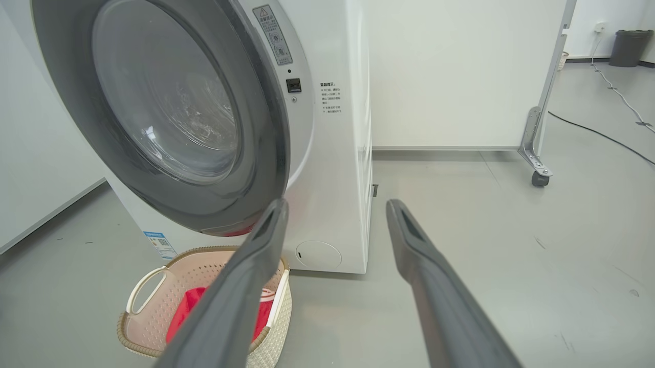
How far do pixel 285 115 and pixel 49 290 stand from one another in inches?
37.54

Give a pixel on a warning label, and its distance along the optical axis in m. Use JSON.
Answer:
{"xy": [271, 27], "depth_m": 0.326}

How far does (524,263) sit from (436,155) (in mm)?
602

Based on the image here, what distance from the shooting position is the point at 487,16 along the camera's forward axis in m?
0.741

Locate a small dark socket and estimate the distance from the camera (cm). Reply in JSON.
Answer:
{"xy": [293, 85], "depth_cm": 38.2}

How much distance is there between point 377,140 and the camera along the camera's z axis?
3.319 ft

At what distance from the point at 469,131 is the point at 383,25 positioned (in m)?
0.480

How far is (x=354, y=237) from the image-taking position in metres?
0.536

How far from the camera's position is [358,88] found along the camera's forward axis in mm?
415

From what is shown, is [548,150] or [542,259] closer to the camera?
[542,259]

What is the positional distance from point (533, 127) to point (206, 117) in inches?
41.63

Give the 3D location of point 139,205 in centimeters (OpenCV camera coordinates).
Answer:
(-44.8, 0.6, 59.3)

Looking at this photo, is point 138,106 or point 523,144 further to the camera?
point 523,144

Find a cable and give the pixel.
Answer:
[604, 136]

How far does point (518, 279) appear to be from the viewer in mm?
563

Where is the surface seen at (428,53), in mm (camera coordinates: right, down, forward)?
(323, -486, 820)

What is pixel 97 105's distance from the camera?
44.3 cm

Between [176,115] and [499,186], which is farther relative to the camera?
[499,186]

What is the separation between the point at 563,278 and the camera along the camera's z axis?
0.549 metres

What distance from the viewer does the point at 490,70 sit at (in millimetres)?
820
